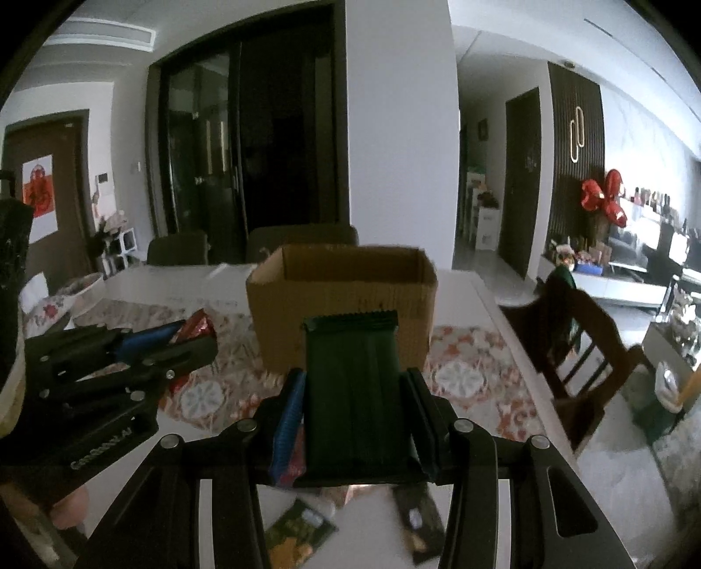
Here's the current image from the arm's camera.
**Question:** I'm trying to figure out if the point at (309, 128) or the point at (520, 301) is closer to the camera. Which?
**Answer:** point at (309, 128)

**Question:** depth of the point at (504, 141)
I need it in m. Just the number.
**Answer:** 2.64

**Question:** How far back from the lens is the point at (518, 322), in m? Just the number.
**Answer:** 0.59

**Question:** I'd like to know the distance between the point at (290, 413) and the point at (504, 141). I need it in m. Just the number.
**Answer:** 3.84

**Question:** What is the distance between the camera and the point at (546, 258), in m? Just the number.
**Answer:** 1.93

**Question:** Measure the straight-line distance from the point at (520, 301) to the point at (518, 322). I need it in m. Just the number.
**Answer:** 1.80

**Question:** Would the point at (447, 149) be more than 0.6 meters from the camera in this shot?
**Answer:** yes

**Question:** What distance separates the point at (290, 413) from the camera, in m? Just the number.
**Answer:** 0.09

